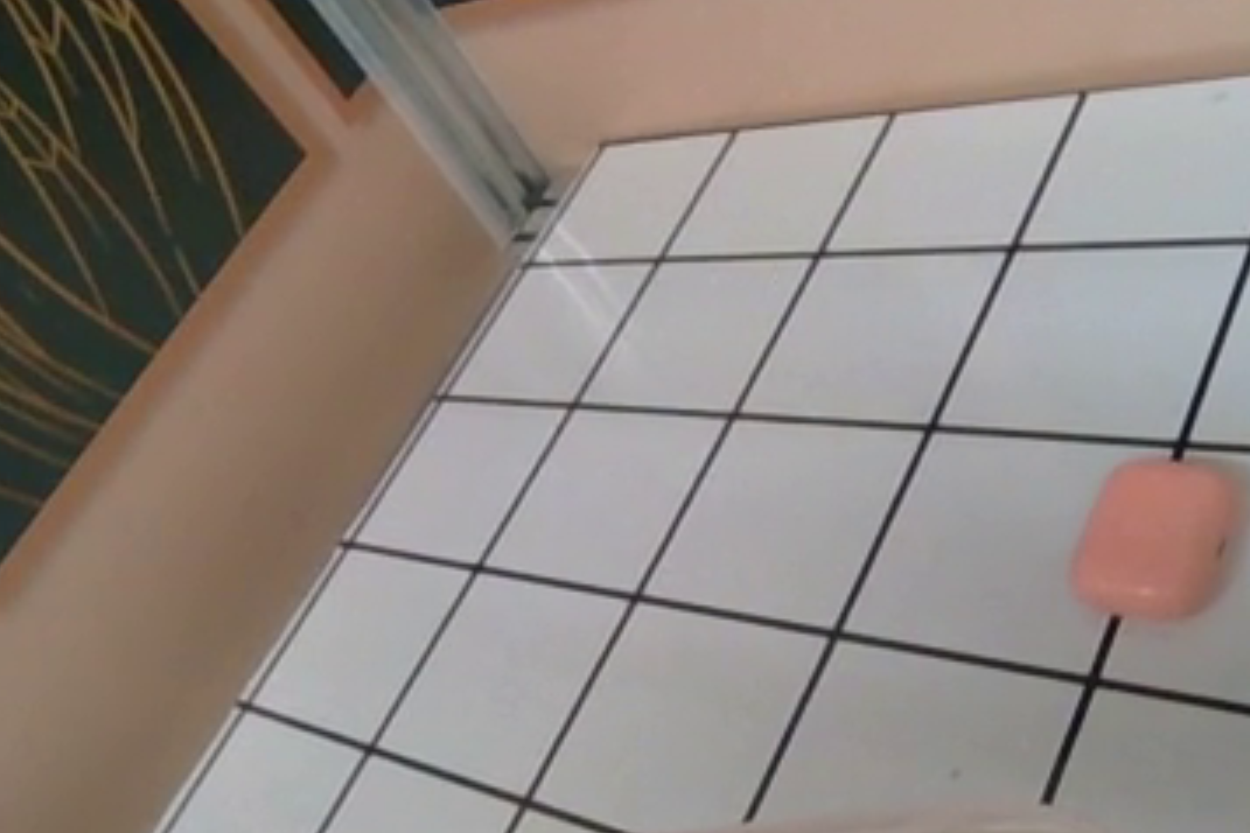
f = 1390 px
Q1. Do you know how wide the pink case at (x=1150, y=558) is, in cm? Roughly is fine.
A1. 4cm.

